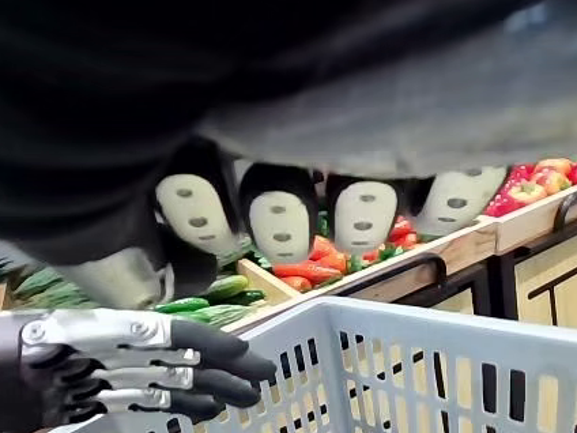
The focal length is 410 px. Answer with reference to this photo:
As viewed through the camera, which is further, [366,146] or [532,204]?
[532,204]

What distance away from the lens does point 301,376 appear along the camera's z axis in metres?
0.31

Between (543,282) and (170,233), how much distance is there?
34.47 inches

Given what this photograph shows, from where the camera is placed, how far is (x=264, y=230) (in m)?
0.10

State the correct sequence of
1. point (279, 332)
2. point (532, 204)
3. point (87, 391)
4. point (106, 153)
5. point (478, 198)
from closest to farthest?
point (106, 153) < point (478, 198) < point (87, 391) < point (279, 332) < point (532, 204)

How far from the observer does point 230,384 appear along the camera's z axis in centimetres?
22.8

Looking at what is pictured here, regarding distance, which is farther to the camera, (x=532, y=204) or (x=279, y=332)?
(x=532, y=204)

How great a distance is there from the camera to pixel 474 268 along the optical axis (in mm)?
713

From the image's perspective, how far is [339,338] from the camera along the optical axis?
0.32 meters

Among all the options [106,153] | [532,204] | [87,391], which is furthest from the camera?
[532,204]

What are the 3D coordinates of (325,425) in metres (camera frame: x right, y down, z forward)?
(0.031, 0.168, 0.313)

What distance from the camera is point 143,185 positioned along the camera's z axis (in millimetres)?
74

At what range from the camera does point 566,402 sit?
0.21 meters

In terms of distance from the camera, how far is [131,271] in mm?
90

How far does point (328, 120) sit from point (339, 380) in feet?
0.97

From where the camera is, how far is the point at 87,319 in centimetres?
20.7

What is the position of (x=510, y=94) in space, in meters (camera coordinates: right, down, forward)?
(0.028, -0.015, 0.056)

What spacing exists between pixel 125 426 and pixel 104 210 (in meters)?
0.21

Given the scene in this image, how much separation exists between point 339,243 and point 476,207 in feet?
0.10

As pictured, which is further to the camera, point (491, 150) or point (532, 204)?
point (532, 204)

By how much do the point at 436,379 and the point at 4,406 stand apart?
261 mm

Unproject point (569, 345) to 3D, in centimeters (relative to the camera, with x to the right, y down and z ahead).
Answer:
(14.2, 6.5, 20.5)

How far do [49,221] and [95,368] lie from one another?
16.9 cm
